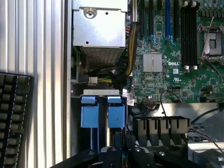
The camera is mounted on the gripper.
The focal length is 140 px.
<question>What is the true 3D distance from the silver labelled power-supply box at [99, 31] to the spot at pixel [217, 124]? (in cm) Format: JSON</question>
<answer>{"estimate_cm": 27.0}</answer>
<question>Tell me which of the white connector at [92, 80] and the black keyboard at [14, 118] is more distant from the lens. Format: JSON</question>
<answer>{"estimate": "black keyboard"}</answer>
<question>Measure the straight-line distance from the white connector at [92, 80] to the green motherboard at [174, 62]. (in cm) Format: JSON</question>
<answer>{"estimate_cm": 20.9}</answer>
<question>How much further from the lens than the silver labelled power-supply box at [99, 31] is the spot at pixel [217, 124]? (in cm) Format: JSON</question>
<answer>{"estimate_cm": 9.5}</answer>
<question>From this vantage point, how far off is the green motherboard at [174, 62]? (in cm) Format: JSON</question>
<answer>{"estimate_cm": 31.9}</answer>
